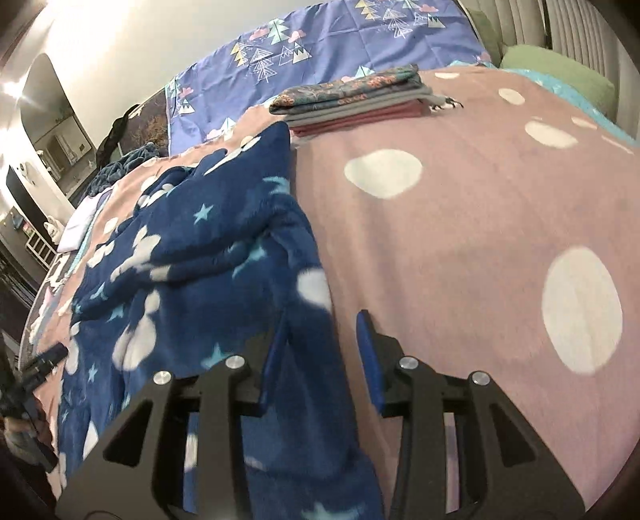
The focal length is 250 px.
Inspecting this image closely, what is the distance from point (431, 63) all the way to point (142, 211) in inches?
39.84

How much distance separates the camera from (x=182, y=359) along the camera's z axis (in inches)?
5.54

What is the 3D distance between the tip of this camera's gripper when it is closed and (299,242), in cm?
5.9

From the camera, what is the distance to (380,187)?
0.624 feet

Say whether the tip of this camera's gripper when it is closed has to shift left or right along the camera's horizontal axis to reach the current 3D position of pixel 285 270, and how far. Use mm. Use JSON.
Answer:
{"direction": "left", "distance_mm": 23}

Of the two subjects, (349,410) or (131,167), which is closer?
(349,410)

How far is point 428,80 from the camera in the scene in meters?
0.474

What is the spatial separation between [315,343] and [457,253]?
96 millimetres

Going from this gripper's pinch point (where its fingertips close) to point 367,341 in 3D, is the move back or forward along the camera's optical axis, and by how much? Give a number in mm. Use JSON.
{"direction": "back", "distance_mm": 33}

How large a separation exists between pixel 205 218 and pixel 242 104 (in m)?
0.922

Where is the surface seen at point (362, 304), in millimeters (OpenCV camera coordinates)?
(22, 27, 130)

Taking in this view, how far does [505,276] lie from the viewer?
11.0cm

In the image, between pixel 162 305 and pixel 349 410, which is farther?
pixel 162 305

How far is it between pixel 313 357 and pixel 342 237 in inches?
3.28

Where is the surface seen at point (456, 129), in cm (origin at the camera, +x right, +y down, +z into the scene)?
(15.0, -13.8, 21.8)

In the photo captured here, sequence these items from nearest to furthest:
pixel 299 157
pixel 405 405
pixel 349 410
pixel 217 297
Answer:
1. pixel 405 405
2. pixel 349 410
3. pixel 217 297
4. pixel 299 157

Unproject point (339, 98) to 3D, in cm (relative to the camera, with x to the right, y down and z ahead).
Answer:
(2.5, -20.6, 28.2)

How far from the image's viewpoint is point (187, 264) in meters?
0.198

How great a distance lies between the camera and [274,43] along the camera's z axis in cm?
74.5

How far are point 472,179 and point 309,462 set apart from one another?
211 millimetres

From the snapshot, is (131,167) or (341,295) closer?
(341,295)

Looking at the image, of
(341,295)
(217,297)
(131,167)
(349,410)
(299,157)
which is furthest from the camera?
(131,167)

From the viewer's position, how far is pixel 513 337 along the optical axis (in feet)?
0.295

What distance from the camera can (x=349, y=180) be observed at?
208 mm

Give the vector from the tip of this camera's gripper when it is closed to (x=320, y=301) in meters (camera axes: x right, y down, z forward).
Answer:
(-0.001, -0.011, 0.001)

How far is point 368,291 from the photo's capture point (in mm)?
133

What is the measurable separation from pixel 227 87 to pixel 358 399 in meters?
1.182
